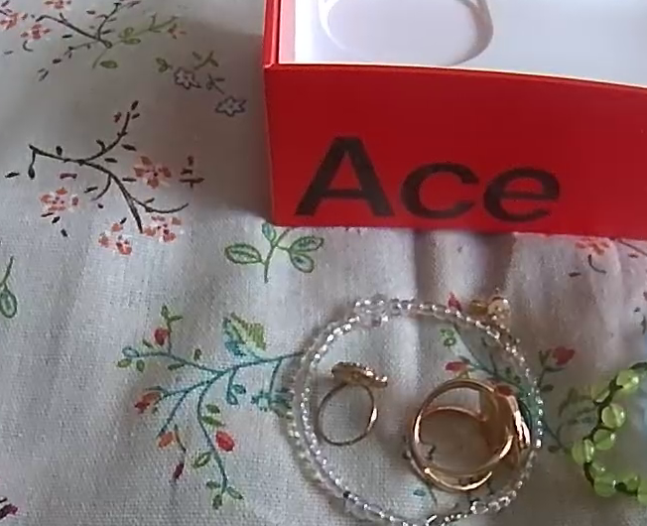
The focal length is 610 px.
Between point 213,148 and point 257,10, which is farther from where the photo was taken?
point 257,10

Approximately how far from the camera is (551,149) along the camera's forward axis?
18.4 cm

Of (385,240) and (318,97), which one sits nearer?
(318,97)

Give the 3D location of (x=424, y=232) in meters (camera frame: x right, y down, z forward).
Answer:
(0.030, -0.009, 0.213)

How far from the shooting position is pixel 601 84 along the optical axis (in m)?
0.17

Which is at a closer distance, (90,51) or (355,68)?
(355,68)

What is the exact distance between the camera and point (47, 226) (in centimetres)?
19.7

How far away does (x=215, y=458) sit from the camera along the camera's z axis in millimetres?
163

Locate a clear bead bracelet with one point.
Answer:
(353, 503)

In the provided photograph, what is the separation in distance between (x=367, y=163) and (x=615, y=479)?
3.98 inches

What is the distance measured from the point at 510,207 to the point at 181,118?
0.351ft

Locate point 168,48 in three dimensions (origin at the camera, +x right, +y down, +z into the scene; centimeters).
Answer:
(-5.4, -7.9, 25.1)

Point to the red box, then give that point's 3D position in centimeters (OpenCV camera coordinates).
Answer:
(547, 186), at (6.2, -2.3, 19.5)

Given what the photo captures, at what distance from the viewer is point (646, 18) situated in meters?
0.22

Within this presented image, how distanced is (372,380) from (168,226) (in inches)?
2.88

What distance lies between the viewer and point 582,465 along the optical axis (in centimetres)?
16.0

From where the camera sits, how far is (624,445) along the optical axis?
6.38 inches

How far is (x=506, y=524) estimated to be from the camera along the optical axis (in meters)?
0.16

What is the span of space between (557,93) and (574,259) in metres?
0.06
